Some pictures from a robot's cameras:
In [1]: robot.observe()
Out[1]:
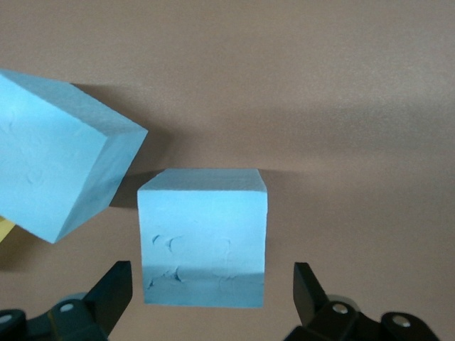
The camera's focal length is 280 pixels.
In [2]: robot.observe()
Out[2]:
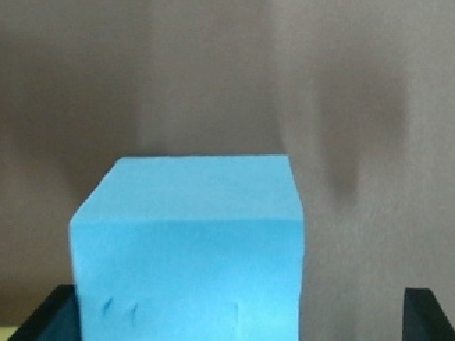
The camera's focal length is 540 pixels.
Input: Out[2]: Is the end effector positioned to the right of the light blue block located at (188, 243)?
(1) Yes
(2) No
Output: 1
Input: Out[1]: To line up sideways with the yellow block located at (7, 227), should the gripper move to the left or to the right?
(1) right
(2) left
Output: 2
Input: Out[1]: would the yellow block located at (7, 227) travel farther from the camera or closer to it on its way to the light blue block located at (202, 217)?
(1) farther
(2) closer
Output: 2
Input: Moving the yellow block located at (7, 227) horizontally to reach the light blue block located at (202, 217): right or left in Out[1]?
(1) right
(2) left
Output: 1
